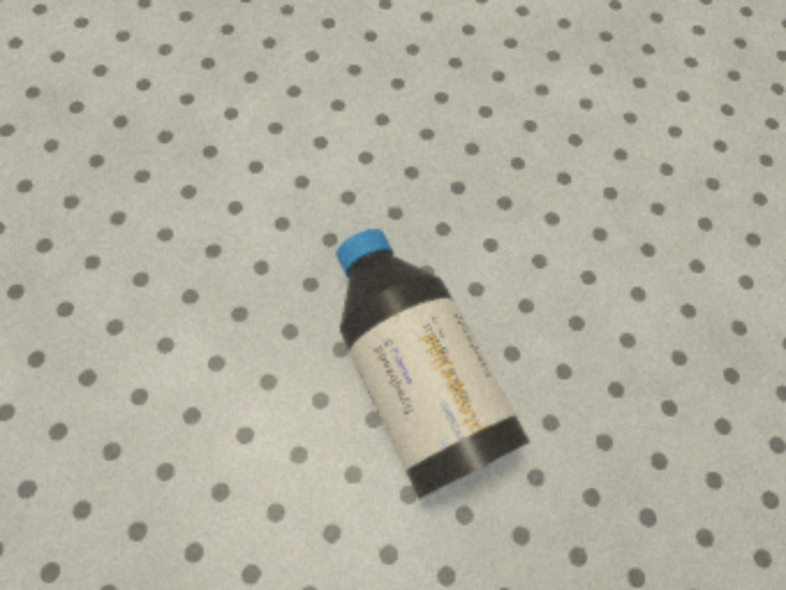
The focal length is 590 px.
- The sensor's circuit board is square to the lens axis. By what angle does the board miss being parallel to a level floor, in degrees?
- 21°
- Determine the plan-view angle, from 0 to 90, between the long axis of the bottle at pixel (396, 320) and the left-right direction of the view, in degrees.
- 64°
